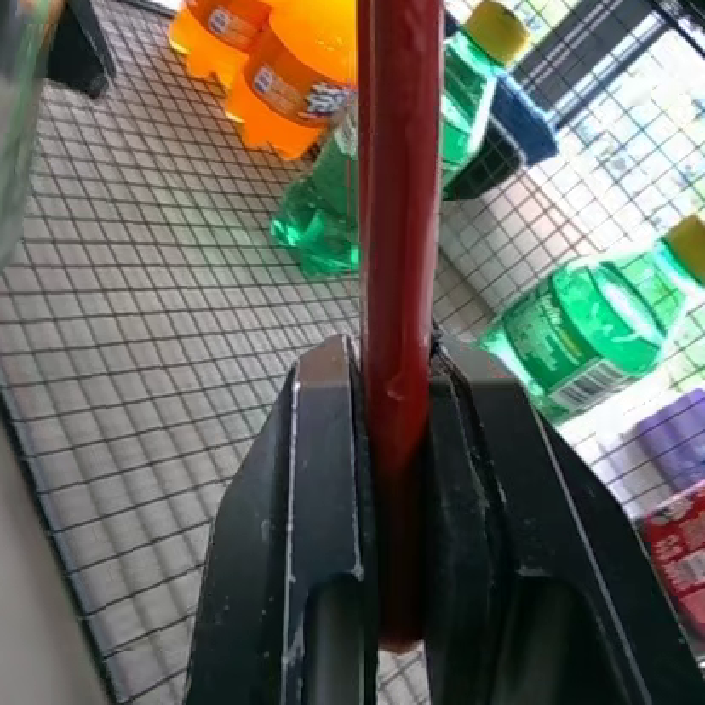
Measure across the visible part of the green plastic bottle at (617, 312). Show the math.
Actual size: about 5.6 cm
Edges: (578, 261), (657, 365)
Size in pixels = sqrt((657 - 578)^2 + (365 - 261)^2) = 131 px
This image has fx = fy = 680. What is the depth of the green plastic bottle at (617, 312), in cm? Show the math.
Distance from the camera = focal length * actual size / size in pixels = 680 * 5.6 / 131 = 29.1 cm
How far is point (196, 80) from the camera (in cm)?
41.7
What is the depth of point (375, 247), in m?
0.069
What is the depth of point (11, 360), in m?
0.224
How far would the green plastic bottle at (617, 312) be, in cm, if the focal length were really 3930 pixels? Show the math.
Distance from the camera = focal length * actual size / size in pixels = 3930 * 5.6 / 131 = 168.0 cm
